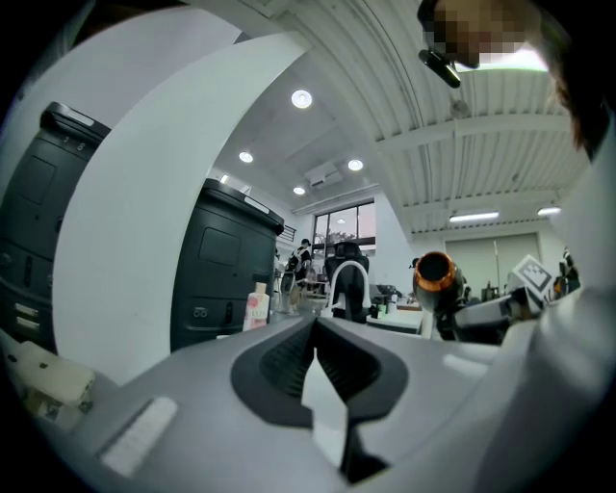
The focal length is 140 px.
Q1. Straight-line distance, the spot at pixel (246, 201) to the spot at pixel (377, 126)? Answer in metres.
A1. That's roughly 2.03 m.

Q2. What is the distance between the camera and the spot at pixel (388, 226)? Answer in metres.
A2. About 5.20 m.

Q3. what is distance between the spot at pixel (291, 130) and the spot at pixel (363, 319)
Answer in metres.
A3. roughly 5.32 m

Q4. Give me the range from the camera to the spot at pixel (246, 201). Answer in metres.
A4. About 0.58 m from the camera.

